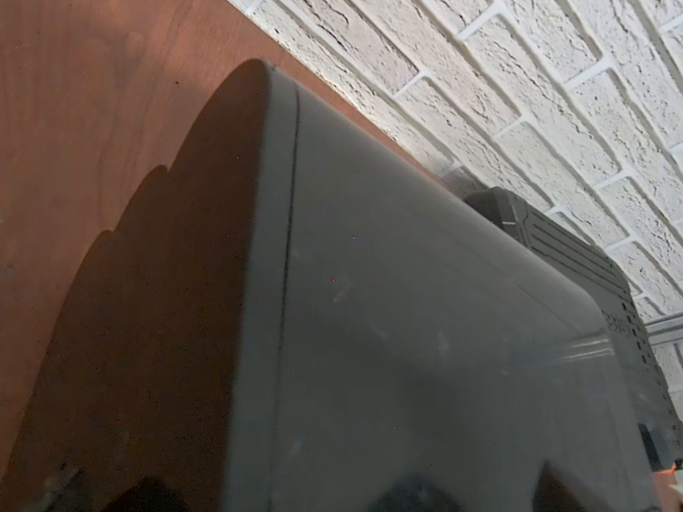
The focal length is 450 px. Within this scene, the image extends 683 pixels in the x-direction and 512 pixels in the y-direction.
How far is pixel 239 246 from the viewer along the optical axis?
9.6cm

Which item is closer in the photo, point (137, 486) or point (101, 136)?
point (137, 486)

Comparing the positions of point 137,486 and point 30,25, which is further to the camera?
point 30,25

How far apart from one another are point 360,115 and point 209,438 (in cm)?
47.1

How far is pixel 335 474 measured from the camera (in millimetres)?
91

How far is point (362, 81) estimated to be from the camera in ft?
1.635

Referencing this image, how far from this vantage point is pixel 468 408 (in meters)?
0.127

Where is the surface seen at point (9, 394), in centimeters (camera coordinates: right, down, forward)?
(-15.0, 5.8, 19.9)

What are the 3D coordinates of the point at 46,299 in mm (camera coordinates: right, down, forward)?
(-150, 20, 222)

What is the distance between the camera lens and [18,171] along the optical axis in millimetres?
231

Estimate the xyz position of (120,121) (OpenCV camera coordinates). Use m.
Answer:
(-0.146, -0.083, 0.283)

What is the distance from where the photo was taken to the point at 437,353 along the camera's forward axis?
12.5cm

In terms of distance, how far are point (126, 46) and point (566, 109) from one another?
0.465m

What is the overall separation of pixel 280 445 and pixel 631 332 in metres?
0.663

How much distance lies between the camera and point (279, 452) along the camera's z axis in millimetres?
84

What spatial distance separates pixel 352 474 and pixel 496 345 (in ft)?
0.238

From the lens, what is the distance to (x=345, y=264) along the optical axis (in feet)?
0.367

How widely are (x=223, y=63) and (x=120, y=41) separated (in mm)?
87

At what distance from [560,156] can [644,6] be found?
18.5 centimetres

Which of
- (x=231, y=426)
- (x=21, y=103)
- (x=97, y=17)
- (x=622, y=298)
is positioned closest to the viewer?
(x=231, y=426)

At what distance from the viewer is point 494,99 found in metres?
0.514

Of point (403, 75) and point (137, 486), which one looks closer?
point (137, 486)

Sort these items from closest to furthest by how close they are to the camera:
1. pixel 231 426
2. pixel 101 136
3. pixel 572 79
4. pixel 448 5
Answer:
pixel 231 426, pixel 101 136, pixel 448 5, pixel 572 79
